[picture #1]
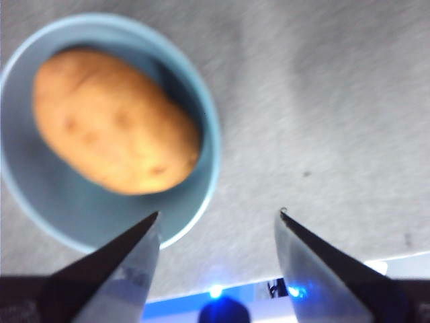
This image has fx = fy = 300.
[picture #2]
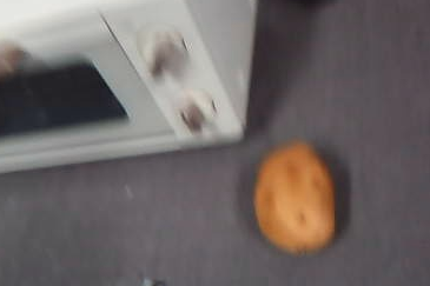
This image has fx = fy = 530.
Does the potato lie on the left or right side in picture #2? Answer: right
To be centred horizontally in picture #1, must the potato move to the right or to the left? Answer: right
